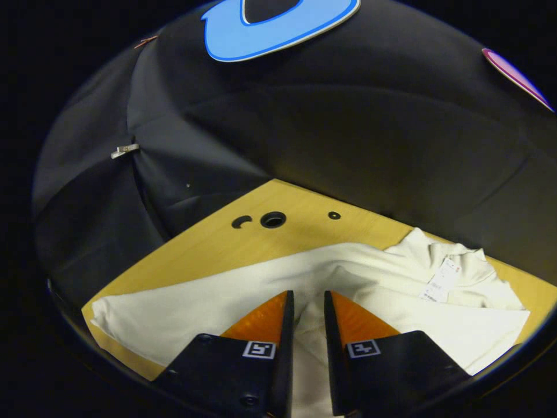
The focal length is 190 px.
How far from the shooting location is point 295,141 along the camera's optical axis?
1.052 feet

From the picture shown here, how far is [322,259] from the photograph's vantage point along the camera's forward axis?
0.771 ft

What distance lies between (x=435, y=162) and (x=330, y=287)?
0.237 meters

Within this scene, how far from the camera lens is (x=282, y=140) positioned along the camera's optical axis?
1.104 ft

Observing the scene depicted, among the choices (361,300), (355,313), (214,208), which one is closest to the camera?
(355,313)

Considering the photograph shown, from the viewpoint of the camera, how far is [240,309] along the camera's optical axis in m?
0.206

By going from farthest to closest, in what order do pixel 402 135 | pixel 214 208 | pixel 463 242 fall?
1. pixel 214 208
2. pixel 463 242
3. pixel 402 135

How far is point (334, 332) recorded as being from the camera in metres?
0.085

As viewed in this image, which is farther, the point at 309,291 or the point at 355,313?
the point at 309,291

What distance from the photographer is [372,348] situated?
0.189 feet

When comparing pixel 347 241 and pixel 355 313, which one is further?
pixel 347 241

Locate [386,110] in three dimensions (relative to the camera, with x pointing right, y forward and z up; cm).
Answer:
(12.8, 17.3, 14.3)

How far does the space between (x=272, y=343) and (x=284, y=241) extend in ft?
0.732

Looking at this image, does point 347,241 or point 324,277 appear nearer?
point 324,277

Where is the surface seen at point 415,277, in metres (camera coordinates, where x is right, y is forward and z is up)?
(0.171, 0.174, -0.100)

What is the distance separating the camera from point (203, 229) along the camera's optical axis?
367 mm

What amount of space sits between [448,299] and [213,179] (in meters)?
0.604

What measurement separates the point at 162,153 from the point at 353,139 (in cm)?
53.0

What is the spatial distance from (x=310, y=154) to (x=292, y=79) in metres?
0.161

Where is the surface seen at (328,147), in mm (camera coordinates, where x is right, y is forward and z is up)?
(79, 284, 117)

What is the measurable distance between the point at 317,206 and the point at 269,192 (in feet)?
0.410

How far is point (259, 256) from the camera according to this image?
28.1 cm

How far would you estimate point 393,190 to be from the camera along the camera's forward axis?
0.890 feet
